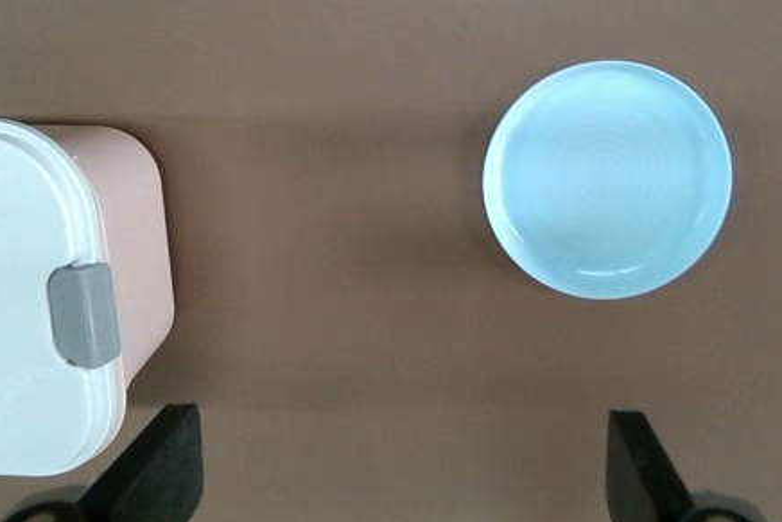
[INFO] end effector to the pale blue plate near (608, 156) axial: 373 millimetres
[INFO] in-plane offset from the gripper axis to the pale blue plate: right: 131 millimetres / up: 29 millimetres
